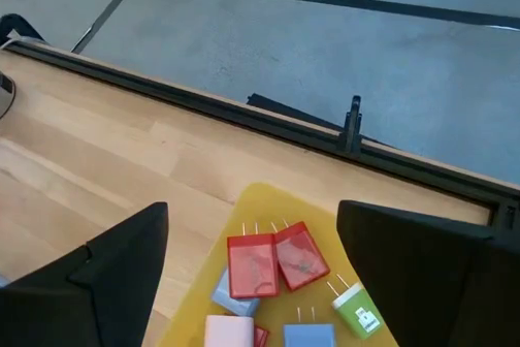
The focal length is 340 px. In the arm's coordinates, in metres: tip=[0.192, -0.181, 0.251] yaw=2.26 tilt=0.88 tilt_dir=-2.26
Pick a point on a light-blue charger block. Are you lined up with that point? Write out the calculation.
Light-blue charger block: at (241, 307)
Going straight down, the gripper lands at: (295, 302)
Offset right in the picture ~ -0.048 m
Offset up in the picture ~ -0.007 m
Picture right, in the arm's axes = (cos(yaw), sin(yaw)) = (cos(2.26), sin(2.26)) = (-0.636, 0.772)
Picture up, in the arm's axes = (-sin(yaw), cos(yaw)) = (-0.772, -0.636)
Move = offset right * picture right + offset up * picture up = -0.048 * (-0.636, 0.772) + (-0.007) * (-0.772, -0.636) = (0.036, -0.033) m
Goal = tip + move = (0.192, -0.181) + (0.036, -0.033) = (0.228, -0.214) m
Length of the move = sqrt(0.036**2 + (-0.033)**2) = 0.049 m
Lined up (within 0.02 m)? 0.049 >= 0.02, so no
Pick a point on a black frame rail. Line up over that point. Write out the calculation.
Black frame rail: at (512, 202)
Going straight down, the gripper lands at: (295, 302)
Offset right in the picture ~ 0.214 m
Offset up in the picture ~ 0.082 m
Picture right, in the arm's axes = (cos(yaw), sin(yaw)) = (cos(2.26), sin(2.26)) = (-0.636, 0.772)
Picture up, in the arm's axes = (-sin(yaw), cos(yaw)) = (-0.772, -0.636)
Move = offset right * picture right + offset up * picture up = 0.214 * (-0.636, 0.772) + 0.082 * (-0.772, -0.636) = (-0.199, 0.113) m
Goal = tip + move = (0.192, -0.181) + (-0.199, 0.113) = (-0.007, -0.068) m
Length of the move = sqrt((-0.199)**2 + 0.113**2) = 0.229 m
Lined up before moving (within 0.02 m)? 0.229 >= 0.02, so no
